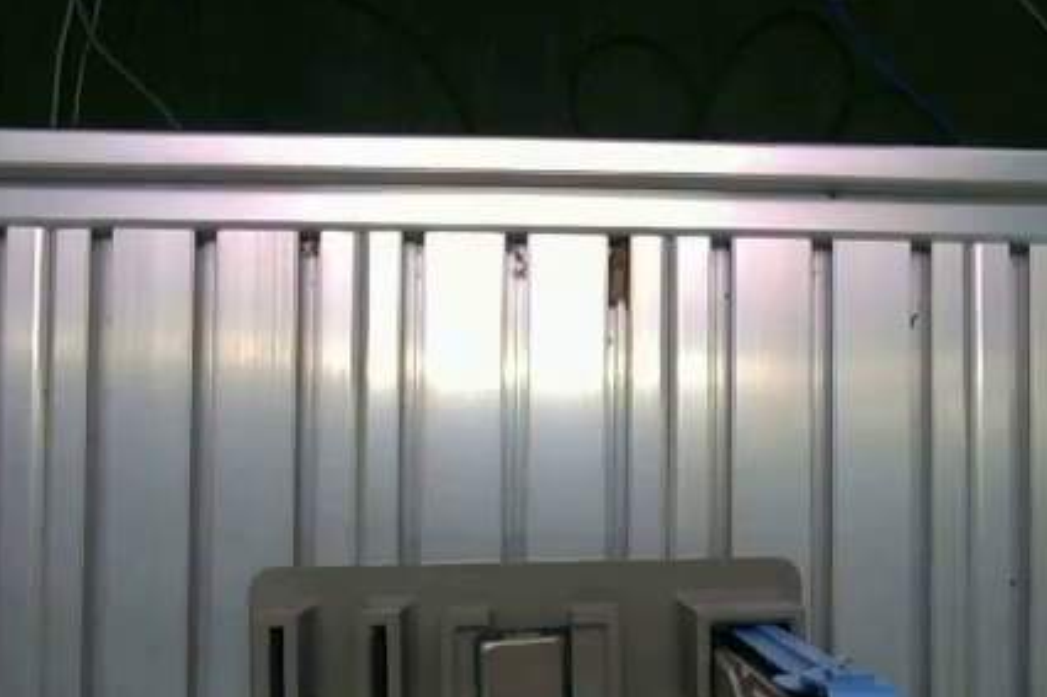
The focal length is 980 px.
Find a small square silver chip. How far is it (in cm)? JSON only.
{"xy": [525, 678], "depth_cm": 35.8}
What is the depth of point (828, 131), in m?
1.241
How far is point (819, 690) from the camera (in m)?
0.232
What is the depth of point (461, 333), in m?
0.379
